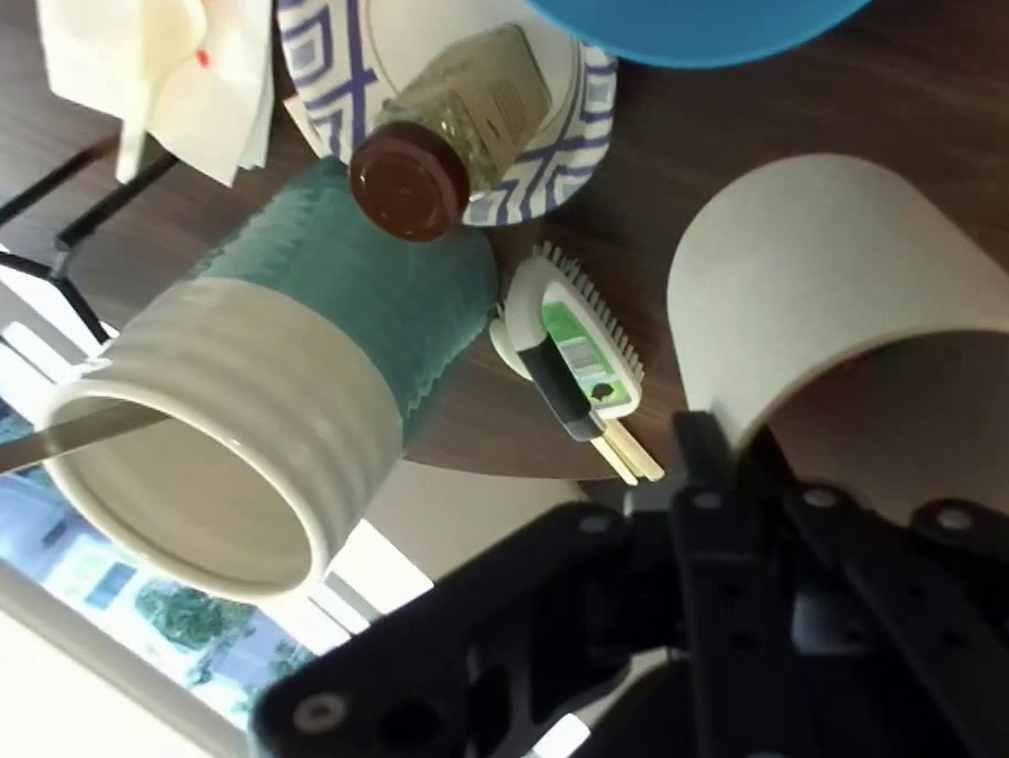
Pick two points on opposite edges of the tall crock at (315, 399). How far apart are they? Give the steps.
True size: about 12.3 cm
Edge pixels: (157, 296), (402, 455)
Size in pixels = sqrt((402 - 157)^2 + (455 - 296)^2) = 292 px
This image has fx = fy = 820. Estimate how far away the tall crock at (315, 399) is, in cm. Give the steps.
Depth = focal length * true size / size in pixels = 820 * 12.3 / 292 = 34.5 cm
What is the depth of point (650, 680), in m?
0.094
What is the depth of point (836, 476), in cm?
20.6
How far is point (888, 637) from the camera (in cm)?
9.2
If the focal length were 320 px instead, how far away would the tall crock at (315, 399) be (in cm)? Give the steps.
Depth = focal length * true size / size in pixels = 320 * 12.3 / 292 = 13.5 cm
